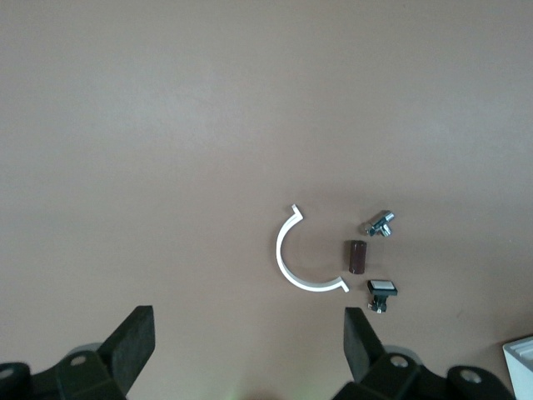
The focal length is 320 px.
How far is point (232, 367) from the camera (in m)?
0.69
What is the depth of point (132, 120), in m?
0.61
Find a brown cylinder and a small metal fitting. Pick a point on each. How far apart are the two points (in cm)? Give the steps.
Brown cylinder: pixel (357, 257), depth ≈ 61.6 cm
Small metal fitting: pixel (380, 224), depth ≈ 61.2 cm
Gap across the image ≈ 7.5 cm
Depth gap = 61.6 - 61.2 = 0.4 cm
Total distance = √(gap across the image² + depth gap²) = √(7.5² + 0.4²) = 7.5 cm
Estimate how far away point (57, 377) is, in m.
0.10
